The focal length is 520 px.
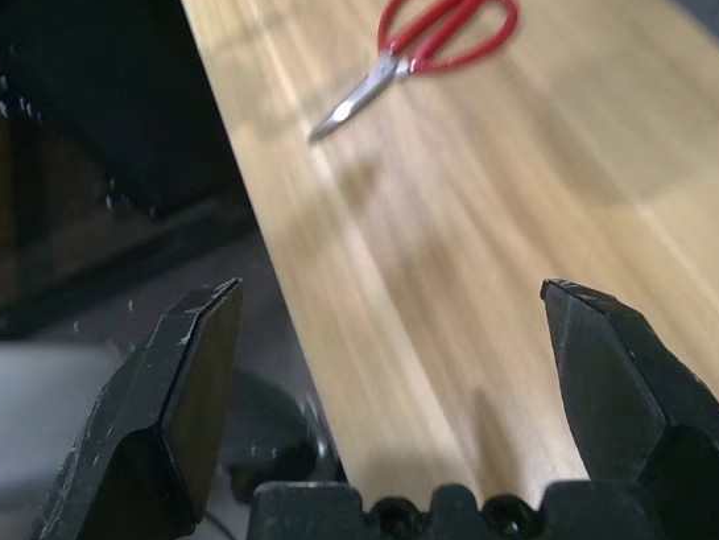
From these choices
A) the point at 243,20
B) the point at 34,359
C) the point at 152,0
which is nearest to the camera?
the point at 34,359

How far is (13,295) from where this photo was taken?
1.075 meters

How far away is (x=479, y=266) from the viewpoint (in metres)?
0.272

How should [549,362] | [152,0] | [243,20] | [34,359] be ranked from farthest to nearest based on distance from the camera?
[152,0] > [243,20] > [34,359] > [549,362]

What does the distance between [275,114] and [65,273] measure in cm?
90.6

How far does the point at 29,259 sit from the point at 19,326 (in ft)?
0.516

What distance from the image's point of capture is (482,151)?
30.3 cm

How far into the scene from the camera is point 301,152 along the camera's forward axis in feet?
1.074

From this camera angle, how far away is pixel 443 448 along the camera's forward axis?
9.30 inches

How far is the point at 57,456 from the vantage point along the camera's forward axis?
0.289m

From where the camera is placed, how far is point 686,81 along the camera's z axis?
0.974 feet

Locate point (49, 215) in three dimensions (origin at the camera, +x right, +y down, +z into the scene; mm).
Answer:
(-685, -120, 1145)

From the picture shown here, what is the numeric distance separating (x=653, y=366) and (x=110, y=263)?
1.080 meters

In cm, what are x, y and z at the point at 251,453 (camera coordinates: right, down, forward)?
(-8.8, 15.0, 42.8)

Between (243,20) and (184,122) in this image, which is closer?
(243,20)

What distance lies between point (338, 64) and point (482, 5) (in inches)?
4.13

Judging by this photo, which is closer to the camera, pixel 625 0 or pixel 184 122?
pixel 625 0

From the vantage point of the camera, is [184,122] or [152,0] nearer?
[152,0]

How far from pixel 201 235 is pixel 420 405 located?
816 millimetres

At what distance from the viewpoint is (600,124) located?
0.970 ft

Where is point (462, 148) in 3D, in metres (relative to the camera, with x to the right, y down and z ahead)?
(0.060, -0.071, 0.306)

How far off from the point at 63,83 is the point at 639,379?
868 millimetres

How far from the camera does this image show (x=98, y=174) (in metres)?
1.167
